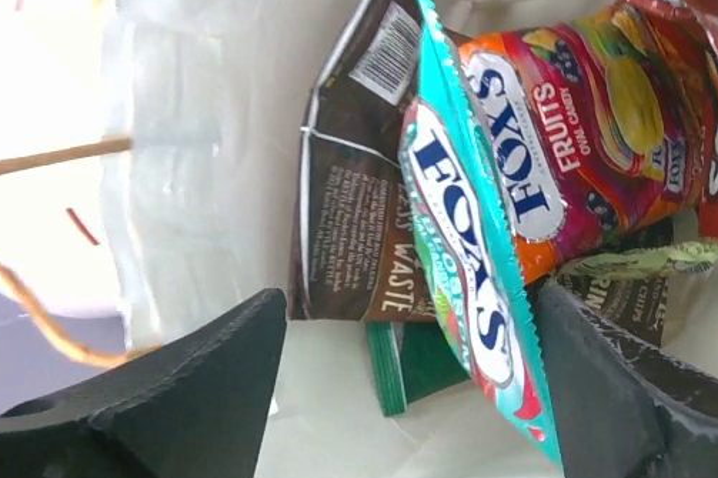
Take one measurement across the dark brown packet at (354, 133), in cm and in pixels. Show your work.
Physical span: about 13.5 cm
Endpoints: (350, 21), (362, 320)
Span in the image = sqrt((362 - 350)^2 + (320 - 21)^2) = 299 px
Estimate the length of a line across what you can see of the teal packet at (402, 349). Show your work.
Physical span: about 4.2 cm
Endpoints: (388, 322), (426, 396)
Span in the image = sqrt((426 - 388)^2 + (396 - 322)^2) = 83 px
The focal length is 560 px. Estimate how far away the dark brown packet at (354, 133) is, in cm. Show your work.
Depth = focal length * physical span / span in the image = 560 * 13.5 / 299 = 25.3 cm
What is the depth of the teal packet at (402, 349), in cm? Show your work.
Depth = focal length * physical span / span in the image = 560 * 4.2 / 83 = 28.3 cm
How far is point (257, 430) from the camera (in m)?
0.12
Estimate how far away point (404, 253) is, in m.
0.27
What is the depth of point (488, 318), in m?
0.15
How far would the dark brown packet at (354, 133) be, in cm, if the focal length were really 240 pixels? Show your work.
Depth = focal length * physical span / span in the image = 240 * 13.5 / 299 = 10.8 cm
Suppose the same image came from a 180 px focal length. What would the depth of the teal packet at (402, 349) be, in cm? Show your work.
Depth = focal length * physical span / span in the image = 180 * 4.2 / 83 = 9.1 cm
